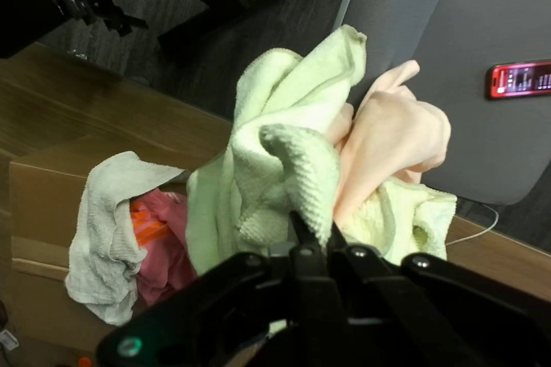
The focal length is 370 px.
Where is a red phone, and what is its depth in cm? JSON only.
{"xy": [524, 78], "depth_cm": 84.0}
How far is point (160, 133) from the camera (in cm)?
84.3
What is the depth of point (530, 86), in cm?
84.3
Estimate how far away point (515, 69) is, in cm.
83.6
